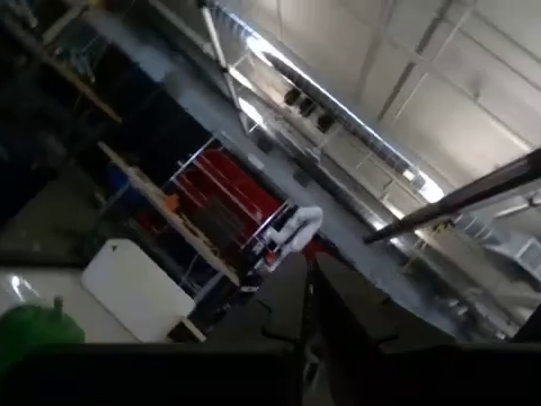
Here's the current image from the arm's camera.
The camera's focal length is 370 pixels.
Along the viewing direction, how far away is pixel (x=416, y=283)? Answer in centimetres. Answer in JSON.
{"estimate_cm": 426.4}
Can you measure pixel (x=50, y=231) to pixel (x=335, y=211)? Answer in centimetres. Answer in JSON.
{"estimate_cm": 299.2}
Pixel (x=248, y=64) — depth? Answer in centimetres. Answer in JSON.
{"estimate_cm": 404.8}
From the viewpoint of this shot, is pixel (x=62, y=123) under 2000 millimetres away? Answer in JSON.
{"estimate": false}
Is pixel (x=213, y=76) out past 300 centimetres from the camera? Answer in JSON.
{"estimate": true}
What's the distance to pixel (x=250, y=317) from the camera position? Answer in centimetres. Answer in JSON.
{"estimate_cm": 6.5}
